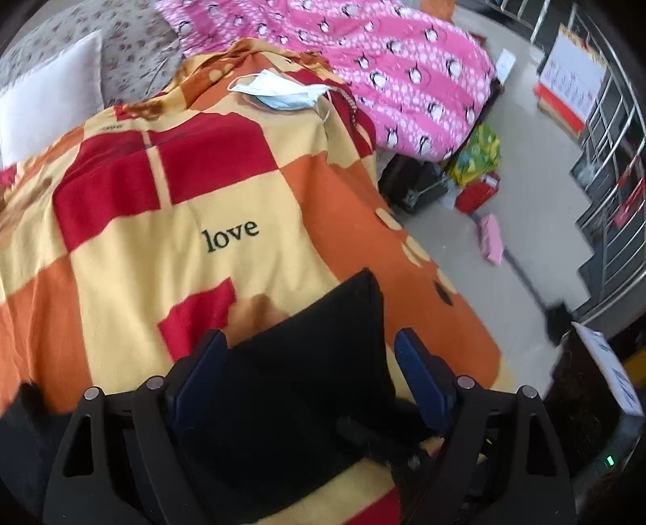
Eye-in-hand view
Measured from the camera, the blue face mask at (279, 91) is 33 centimeters away.
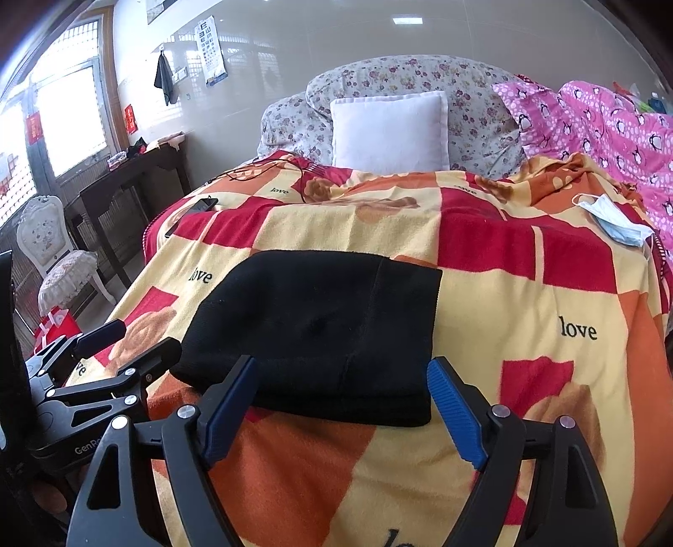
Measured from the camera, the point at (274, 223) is 34 centimeters away.
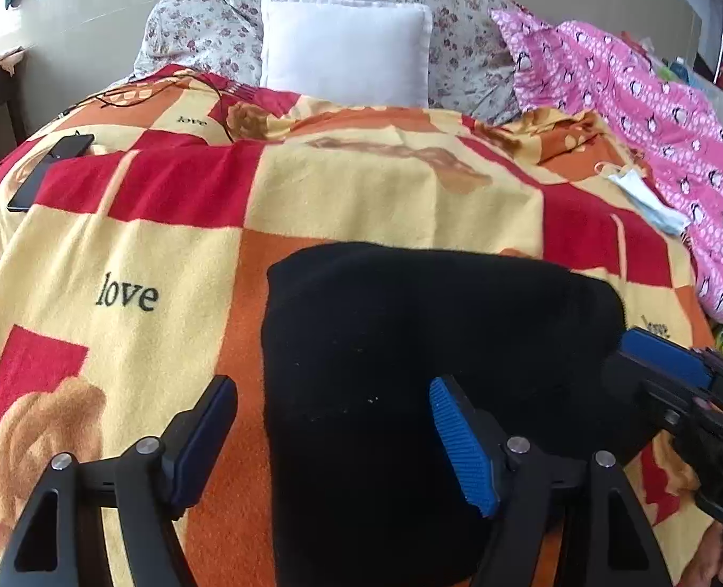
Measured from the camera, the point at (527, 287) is 15 centimeters away.
